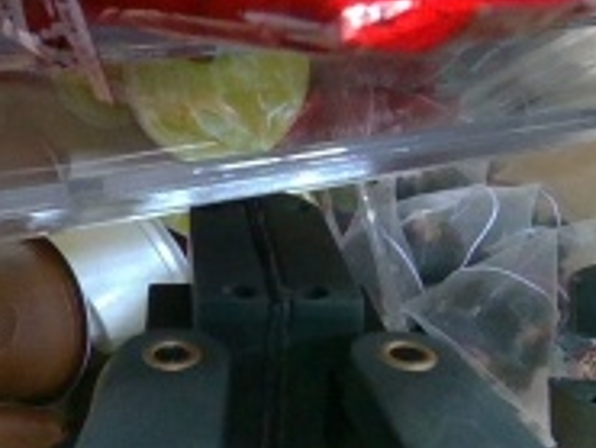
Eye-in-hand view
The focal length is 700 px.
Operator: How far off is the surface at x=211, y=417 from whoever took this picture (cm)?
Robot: 6.5 centimeters
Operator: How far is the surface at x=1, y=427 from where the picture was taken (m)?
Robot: 0.153 meters
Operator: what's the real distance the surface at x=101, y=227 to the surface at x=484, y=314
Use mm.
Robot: 120 millimeters
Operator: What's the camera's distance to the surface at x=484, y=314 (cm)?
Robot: 22.4 centimeters
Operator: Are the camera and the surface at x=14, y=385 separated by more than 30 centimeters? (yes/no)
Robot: no
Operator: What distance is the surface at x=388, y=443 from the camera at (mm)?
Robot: 67 millimeters
